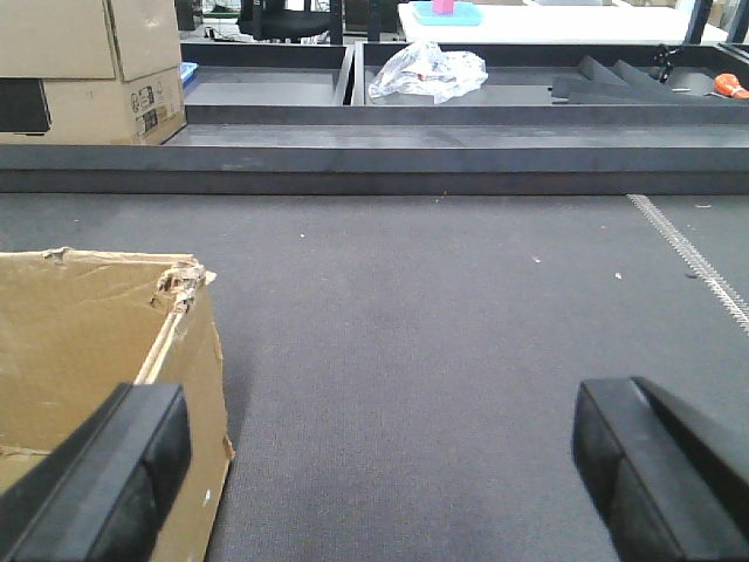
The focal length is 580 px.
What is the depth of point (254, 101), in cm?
136.9
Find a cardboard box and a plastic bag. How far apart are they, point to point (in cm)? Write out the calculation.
Cardboard box: pixel (91, 321), depth ≈ 40.2 cm
Plastic bag: pixel (425, 70), depth ≈ 152.4 cm
Gap across the image ≈ 63.7 cm
Depth gap = 152.4 - 40.2 = 112.2 cm
Straight-line distance = √(gap across the image² + depth gap²) = √(63.7² + 112.2²) = 129.0 cm
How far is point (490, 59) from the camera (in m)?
1.730
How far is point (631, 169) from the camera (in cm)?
85.8
